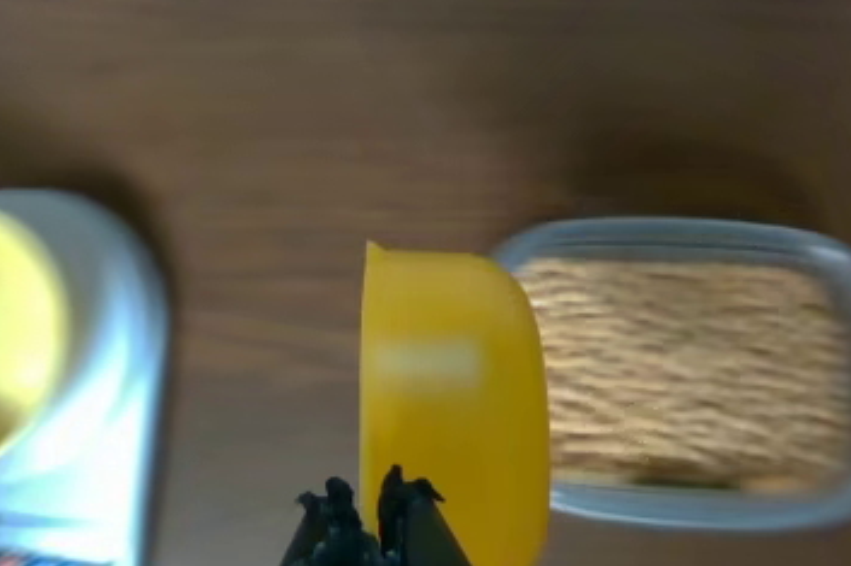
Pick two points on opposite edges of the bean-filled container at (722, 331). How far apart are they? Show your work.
Real size ≈ 12.1 cm
Edges: (697, 220), (716, 528)
Apparent size = √((716 - 697)² + (528 - 220)²) = 309 px
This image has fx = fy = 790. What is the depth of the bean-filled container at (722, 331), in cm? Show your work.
Distance from the camera = focal length × real size / apparent size = 790 × 12.1 / 309 = 30.9 cm
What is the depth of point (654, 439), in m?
0.318
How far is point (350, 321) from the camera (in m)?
0.397
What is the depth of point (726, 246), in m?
0.322
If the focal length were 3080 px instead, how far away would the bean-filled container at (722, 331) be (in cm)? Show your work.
Distance from the camera = focal length × real size / apparent size = 3080 × 12.1 / 309 = 120.6 cm
